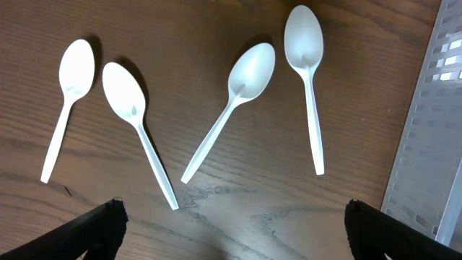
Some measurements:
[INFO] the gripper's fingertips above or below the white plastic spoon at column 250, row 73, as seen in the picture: Below.
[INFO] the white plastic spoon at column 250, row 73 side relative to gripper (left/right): Right.
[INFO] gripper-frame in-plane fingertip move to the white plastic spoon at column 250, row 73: Right 1.8 centimetres and up 2.1 centimetres.
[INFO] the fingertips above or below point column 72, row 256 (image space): Above.
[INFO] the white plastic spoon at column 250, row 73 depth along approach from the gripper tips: 16.1 centimetres.
